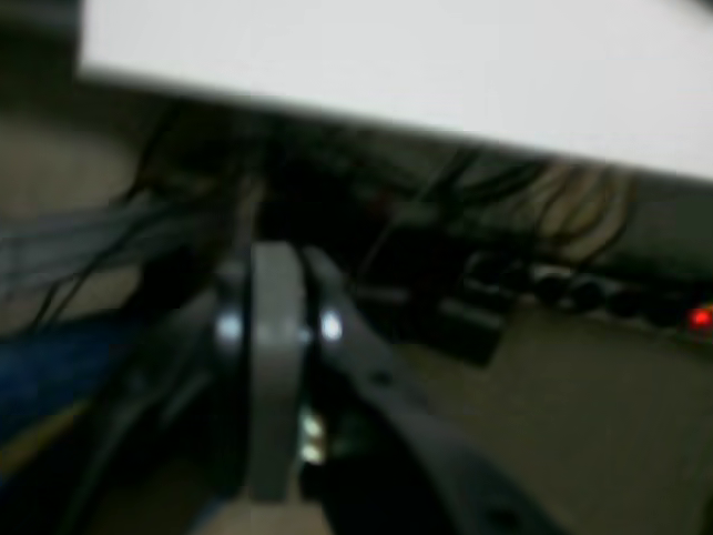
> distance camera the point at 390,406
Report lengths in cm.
Somewhere near 8.0 cm.
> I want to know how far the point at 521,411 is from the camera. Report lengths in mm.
948 mm or so.
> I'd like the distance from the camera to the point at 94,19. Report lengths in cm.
21.0 cm.
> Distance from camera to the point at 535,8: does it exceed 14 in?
no
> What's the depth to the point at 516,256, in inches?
That's 35.8 in.
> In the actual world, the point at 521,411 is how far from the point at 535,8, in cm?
About 85.1 cm, straight-line.
